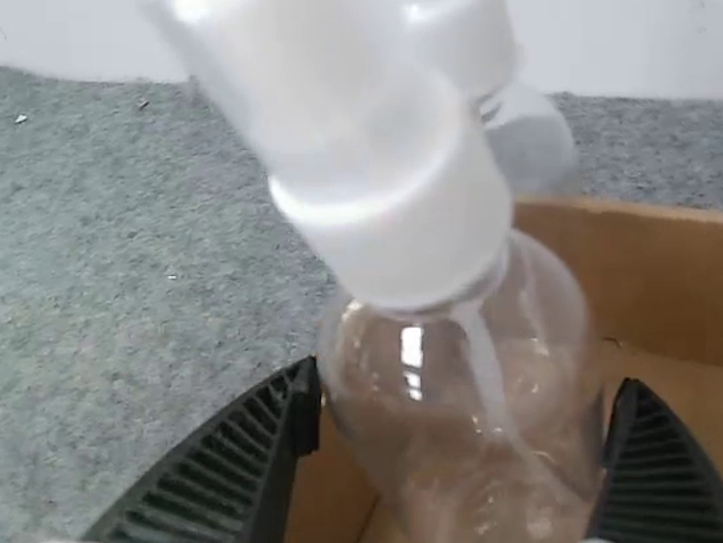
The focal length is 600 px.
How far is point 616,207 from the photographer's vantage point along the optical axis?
14.1cm

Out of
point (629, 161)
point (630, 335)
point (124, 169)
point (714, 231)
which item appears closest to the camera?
point (714, 231)

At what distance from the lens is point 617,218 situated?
0.462 feet

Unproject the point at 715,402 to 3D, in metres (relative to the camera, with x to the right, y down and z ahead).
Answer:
(0.093, 0.035, 0.156)

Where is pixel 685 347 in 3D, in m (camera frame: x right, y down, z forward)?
(0.088, 0.021, 0.162)

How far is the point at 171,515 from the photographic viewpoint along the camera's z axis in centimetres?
8.4

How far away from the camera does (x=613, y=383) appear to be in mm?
167

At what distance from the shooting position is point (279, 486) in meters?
0.098

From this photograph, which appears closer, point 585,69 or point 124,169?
point 585,69

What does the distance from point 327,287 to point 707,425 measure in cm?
13.1

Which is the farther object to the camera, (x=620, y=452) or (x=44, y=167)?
(x=44, y=167)

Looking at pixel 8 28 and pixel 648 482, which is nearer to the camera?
pixel 648 482

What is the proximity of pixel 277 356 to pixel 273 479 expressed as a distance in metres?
0.115

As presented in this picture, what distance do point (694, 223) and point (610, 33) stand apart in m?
0.147

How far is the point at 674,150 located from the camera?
229 mm

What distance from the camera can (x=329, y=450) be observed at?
137 millimetres

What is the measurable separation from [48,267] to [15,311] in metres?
0.026

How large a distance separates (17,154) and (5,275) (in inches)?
4.88

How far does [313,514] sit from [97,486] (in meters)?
0.095

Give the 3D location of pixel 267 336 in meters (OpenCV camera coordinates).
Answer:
(-0.034, 0.024, 0.218)

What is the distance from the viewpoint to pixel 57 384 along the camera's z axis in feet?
0.757

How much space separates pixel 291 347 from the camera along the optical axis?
0.212 metres

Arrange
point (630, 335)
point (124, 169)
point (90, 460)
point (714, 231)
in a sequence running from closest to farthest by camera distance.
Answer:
point (714, 231), point (630, 335), point (90, 460), point (124, 169)
